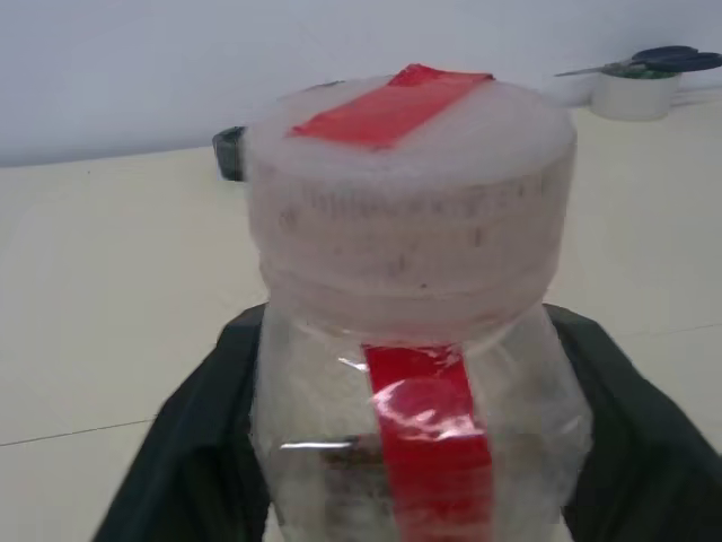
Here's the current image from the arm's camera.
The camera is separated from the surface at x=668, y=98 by 454 millimeters.
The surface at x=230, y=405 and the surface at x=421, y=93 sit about 54 millimeters from each other.
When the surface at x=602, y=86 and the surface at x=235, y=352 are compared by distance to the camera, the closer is the surface at x=235, y=352.
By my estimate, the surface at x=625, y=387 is 65 millimeters from the camera.
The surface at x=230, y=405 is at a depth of 62 millimeters.
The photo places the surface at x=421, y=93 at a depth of 69 millimeters.
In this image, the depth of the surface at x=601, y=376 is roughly 66 millimeters.
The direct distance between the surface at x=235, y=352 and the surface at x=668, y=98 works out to 547 millimeters.
